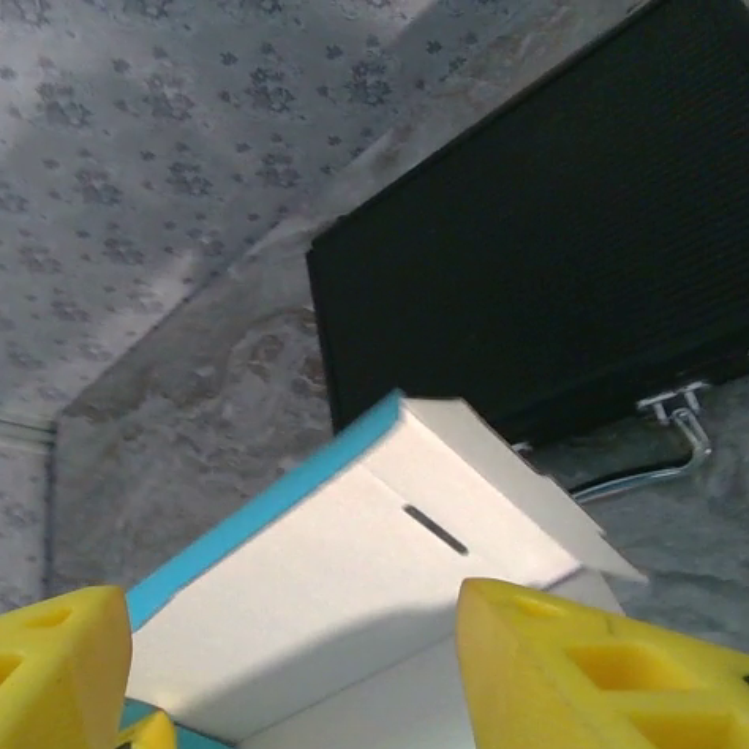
Input: Should the end effector go left or right so it's aligned with the black case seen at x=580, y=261?
Output: right
Input: How far in front of the end effector tip, along its axis, is the black case? (Unit: centimeters)
Output: 25.2
